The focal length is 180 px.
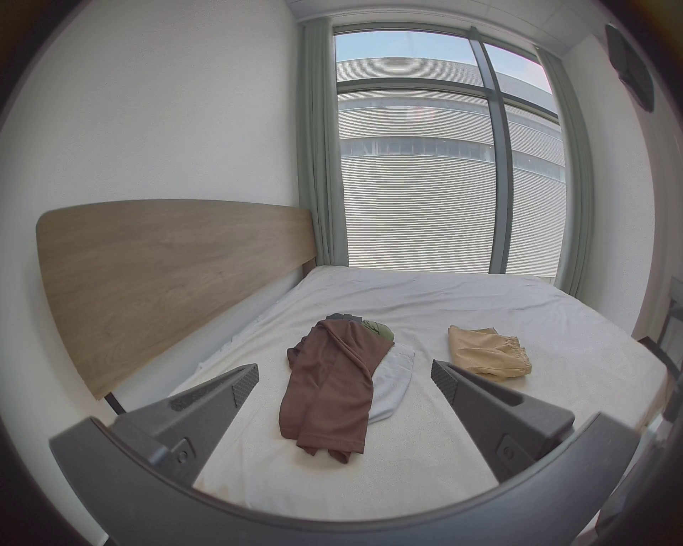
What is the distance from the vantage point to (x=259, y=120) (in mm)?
786

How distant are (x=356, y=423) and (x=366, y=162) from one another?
163.6 centimetres

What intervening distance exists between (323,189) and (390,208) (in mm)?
563

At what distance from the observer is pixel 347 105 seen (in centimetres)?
127.1

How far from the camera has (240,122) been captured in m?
0.649

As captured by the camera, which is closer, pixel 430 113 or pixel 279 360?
pixel 279 360

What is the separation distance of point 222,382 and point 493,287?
1.388 meters

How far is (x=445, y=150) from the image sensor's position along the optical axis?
122.6 cm

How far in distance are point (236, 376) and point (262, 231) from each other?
85.9cm

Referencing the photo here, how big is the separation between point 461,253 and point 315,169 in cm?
140.1

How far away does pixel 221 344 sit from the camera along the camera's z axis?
0.565 m

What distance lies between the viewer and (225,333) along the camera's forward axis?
1.956 feet

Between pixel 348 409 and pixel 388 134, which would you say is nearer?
pixel 348 409

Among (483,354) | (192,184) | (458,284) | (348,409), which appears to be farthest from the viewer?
(458,284)

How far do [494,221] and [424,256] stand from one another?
735mm

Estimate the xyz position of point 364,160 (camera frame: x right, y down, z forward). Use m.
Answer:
(0.194, -0.937, 1.378)

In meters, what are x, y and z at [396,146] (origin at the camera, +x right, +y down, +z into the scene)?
(0.450, -1.047, 1.299)

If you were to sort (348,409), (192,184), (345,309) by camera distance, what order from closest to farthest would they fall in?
(348,409) → (192,184) → (345,309)

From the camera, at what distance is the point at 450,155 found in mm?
1228

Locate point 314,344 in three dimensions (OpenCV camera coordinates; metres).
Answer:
(-0.076, 0.201, 0.501)

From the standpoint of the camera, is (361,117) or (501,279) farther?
(361,117)

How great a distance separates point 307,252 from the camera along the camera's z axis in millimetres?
1358

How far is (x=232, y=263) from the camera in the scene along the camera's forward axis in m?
0.631
